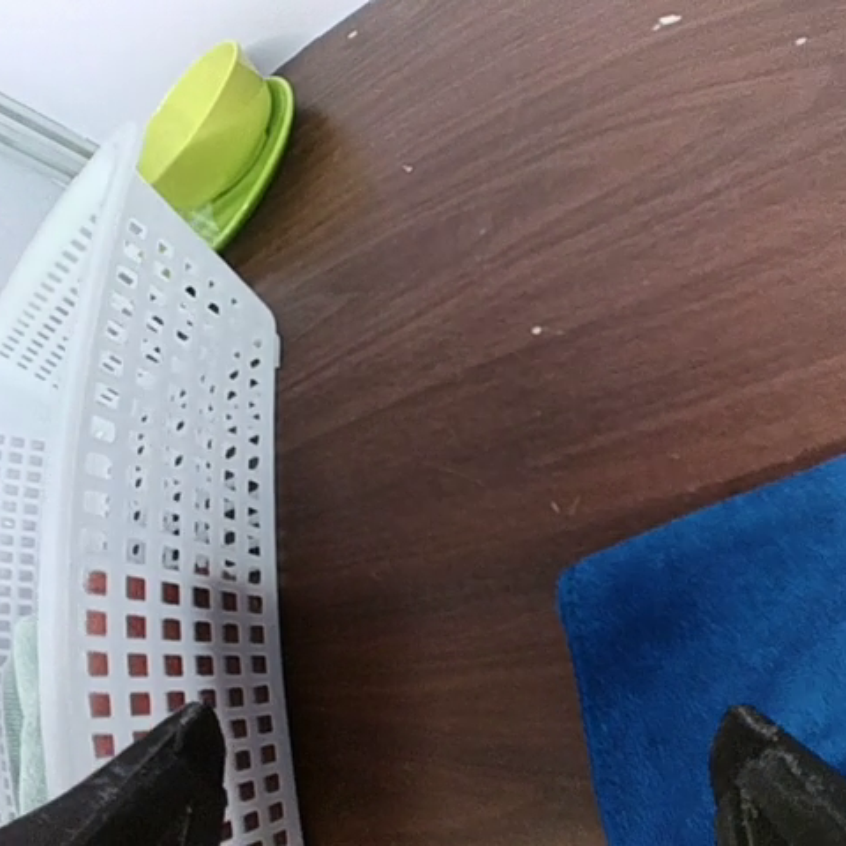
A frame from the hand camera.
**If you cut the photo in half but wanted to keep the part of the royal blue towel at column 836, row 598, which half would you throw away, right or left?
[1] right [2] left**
[2] left

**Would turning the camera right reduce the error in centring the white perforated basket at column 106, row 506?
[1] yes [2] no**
[2] no

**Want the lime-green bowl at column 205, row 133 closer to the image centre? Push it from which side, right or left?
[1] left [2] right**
[1] left

